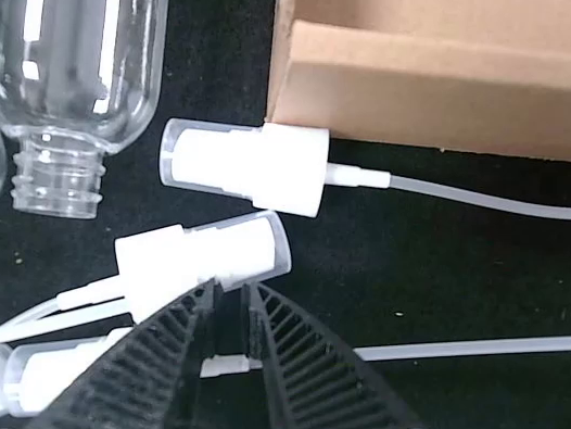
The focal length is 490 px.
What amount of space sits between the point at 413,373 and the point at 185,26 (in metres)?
0.124

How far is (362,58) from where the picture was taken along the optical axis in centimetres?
9.2

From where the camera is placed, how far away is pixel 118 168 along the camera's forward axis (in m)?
0.145

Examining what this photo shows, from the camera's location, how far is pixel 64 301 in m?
0.138

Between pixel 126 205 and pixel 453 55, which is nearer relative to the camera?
pixel 453 55

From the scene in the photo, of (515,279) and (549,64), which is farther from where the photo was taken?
(515,279)

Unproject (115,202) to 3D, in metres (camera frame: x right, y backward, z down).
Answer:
(-0.050, -0.144, -0.004)

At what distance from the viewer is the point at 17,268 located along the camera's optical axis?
0.139 meters

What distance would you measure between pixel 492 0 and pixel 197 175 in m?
0.108

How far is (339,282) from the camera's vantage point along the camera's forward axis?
147 millimetres

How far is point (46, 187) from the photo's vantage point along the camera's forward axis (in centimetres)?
12.6

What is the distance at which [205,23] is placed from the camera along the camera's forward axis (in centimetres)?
15.0

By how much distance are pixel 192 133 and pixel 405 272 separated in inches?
2.93

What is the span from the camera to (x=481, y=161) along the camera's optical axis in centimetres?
15.4

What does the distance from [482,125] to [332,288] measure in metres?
0.060

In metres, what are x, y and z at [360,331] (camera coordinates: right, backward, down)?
(0.022, -0.146, 0.035)

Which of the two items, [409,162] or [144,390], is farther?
[409,162]

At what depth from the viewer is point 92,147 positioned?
0.128 meters

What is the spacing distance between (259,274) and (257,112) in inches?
1.94

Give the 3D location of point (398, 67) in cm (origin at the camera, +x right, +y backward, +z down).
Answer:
(2.1, -9.3, -2.7)

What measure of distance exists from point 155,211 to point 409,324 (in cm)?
8.3
